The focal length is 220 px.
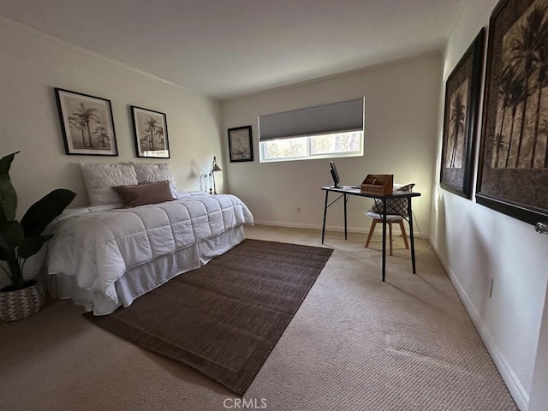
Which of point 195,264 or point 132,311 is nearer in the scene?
point 132,311

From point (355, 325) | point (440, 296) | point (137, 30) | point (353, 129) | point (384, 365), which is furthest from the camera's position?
point (353, 129)

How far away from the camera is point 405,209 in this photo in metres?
2.43

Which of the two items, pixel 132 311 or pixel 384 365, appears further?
pixel 132 311

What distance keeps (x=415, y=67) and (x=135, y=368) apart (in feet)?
13.4

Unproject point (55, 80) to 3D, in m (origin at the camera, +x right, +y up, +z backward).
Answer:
(-2.18, 1.25, -2.21)

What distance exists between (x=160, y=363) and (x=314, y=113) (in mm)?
3535

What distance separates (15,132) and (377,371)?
3.32m

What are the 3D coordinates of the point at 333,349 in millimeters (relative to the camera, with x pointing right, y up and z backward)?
(348, -844, -1295)

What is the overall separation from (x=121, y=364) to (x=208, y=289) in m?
0.80

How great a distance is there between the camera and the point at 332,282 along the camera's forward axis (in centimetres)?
206

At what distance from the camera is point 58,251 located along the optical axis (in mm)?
1753

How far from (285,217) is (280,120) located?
1.71 m

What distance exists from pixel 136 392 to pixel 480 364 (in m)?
1.76

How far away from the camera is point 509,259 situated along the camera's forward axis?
1.11 meters

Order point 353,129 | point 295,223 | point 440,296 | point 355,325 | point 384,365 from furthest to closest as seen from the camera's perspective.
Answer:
point 295,223, point 353,129, point 440,296, point 355,325, point 384,365

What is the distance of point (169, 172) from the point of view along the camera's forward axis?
3.14 metres

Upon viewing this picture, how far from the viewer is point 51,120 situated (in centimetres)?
221

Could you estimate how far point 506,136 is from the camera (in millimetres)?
1108

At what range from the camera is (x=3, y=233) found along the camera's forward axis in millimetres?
1533

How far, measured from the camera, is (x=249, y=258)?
2.66 metres

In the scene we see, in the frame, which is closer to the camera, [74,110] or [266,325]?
[266,325]

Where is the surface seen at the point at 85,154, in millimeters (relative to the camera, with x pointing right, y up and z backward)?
(-2094, 565, -2457)
